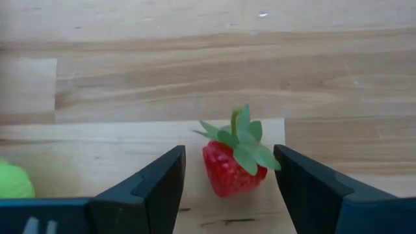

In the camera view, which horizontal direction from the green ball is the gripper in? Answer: Right
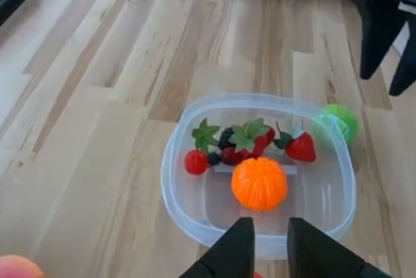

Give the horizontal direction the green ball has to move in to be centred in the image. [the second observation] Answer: Left
